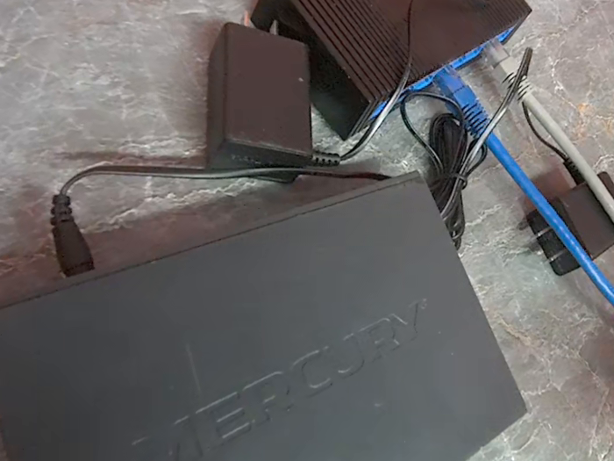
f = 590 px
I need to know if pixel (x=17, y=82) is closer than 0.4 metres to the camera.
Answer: Yep
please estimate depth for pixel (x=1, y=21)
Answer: 0.228 metres
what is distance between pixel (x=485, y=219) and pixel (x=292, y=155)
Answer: 0.113 metres
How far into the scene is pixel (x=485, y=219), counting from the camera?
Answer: 0.287 metres
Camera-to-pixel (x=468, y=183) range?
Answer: 0.264 metres
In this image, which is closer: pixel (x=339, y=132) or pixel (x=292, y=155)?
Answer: Pixel (x=292, y=155)
